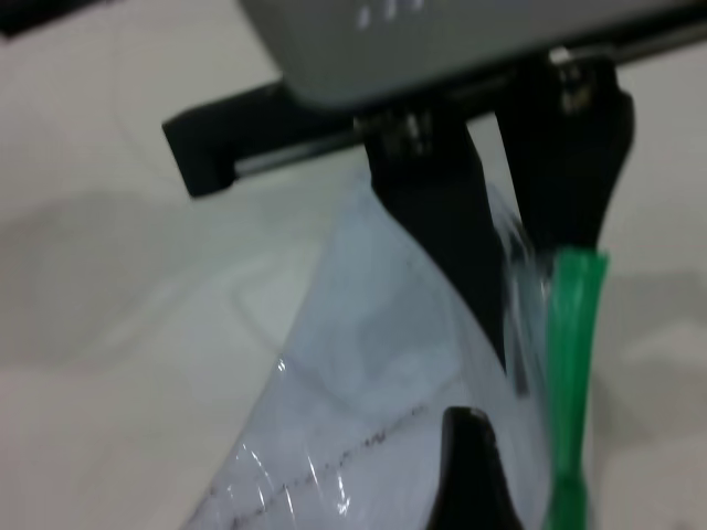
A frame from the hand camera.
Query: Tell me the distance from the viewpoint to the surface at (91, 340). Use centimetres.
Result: Looks like 38.3 centimetres.
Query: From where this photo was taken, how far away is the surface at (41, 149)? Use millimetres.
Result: It's about 465 millimetres away.
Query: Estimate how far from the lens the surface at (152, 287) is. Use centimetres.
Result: Estimated at 38.6 centimetres.
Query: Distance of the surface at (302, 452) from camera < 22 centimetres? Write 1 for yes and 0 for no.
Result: 0
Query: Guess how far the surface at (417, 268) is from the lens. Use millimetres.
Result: Looks like 342 millimetres.
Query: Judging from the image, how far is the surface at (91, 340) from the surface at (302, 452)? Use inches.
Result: I get 5.8 inches.
